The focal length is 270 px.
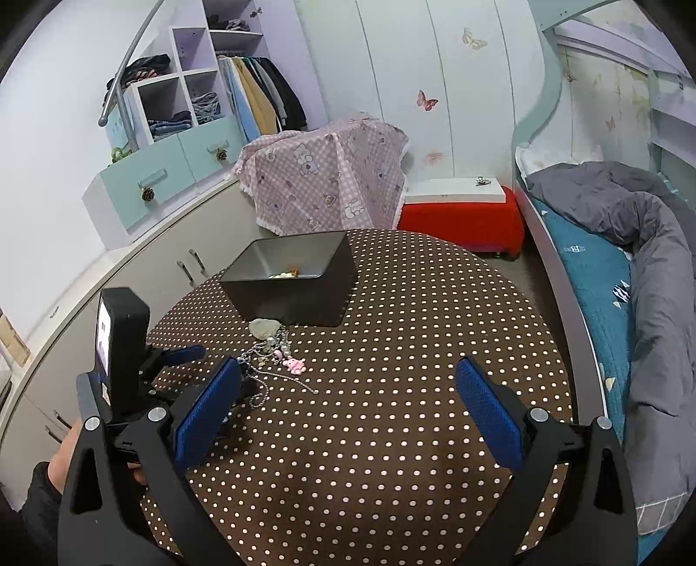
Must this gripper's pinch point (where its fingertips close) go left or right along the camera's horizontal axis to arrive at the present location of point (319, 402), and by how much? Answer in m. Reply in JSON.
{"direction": "left", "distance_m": 0.025}

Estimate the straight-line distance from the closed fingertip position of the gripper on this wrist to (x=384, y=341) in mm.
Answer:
133

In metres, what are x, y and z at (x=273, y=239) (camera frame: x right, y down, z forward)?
(-0.099, -0.059, 0.349)

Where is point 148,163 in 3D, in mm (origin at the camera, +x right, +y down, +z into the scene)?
(-718, -435, 700)

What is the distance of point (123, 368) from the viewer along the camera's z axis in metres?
0.130

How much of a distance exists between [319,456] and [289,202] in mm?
1063

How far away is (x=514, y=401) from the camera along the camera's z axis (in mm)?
71

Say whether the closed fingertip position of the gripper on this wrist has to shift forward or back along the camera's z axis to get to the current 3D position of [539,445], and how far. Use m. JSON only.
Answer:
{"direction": "back", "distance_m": 0.080}

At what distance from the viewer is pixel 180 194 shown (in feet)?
2.845

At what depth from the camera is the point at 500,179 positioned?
134.5 centimetres

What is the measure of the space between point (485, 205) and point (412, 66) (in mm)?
884

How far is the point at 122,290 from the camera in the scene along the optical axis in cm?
15.1

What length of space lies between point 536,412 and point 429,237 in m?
0.341

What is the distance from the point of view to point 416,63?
1.081m

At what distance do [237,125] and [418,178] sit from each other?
109.7 centimetres

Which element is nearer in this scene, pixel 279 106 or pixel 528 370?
pixel 528 370

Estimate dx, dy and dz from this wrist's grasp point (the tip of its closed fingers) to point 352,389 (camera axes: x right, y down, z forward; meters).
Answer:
(0.004, 0.056, 0.093)

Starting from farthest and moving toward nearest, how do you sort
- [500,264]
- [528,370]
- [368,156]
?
[500,264], [368,156], [528,370]

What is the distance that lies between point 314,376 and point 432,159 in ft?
5.103

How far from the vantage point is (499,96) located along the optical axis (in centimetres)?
103.5

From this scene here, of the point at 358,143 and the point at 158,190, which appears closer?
the point at 158,190

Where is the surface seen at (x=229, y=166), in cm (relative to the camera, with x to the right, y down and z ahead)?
(-54.2, -53.8, 107.0)

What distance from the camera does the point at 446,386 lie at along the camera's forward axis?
201 millimetres

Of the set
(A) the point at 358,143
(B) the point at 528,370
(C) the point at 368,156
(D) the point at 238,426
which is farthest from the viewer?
(C) the point at 368,156

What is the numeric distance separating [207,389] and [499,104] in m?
1.682

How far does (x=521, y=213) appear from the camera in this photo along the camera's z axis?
1186 millimetres
